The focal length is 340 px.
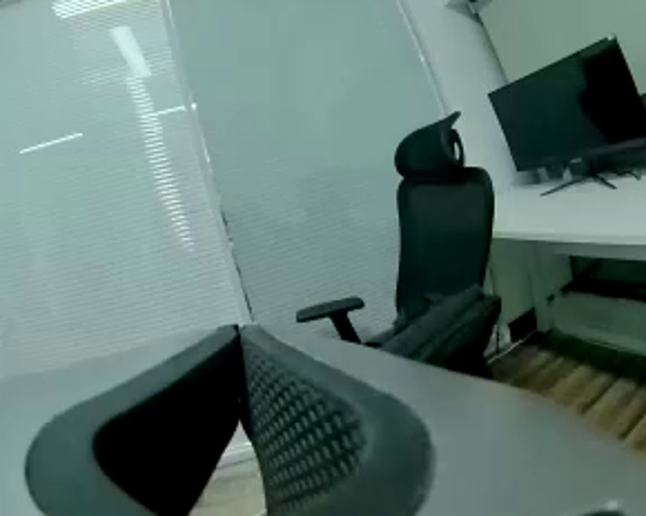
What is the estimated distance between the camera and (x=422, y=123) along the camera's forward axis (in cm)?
162.6

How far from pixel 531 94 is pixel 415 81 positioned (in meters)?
0.580

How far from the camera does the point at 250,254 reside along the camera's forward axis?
1.434 m

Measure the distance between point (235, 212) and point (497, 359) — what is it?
152.5 centimetres

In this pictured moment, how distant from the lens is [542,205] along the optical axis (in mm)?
1272

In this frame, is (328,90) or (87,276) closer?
(87,276)

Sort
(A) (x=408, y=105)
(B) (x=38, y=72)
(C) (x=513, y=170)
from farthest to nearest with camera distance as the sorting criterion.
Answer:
(C) (x=513, y=170) → (A) (x=408, y=105) → (B) (x=38, y=72)

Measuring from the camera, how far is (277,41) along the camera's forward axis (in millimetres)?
1342

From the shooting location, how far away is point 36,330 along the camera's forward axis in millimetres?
1187

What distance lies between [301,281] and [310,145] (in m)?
0.603

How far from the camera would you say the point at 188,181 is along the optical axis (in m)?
1.307

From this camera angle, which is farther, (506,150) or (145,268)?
(506,150)

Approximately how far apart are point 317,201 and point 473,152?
2.956 feet

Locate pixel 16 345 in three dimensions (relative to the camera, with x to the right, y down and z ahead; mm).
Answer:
(-1308, 500, 1165)

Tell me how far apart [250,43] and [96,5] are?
80.3 cm

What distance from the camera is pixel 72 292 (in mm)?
1217

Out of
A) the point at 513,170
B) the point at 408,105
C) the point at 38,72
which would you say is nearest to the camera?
the point at 38,72

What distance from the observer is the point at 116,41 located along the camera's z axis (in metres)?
1.103

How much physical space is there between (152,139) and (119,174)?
0.213 meters

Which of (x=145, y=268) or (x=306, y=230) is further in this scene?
(x=306, y=230)

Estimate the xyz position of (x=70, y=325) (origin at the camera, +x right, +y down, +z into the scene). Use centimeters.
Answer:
(-104.8, 36.1, 123.3)

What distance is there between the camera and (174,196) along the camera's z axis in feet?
4.260

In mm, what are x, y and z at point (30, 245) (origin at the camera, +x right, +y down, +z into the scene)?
(-1234, 28, 1128)
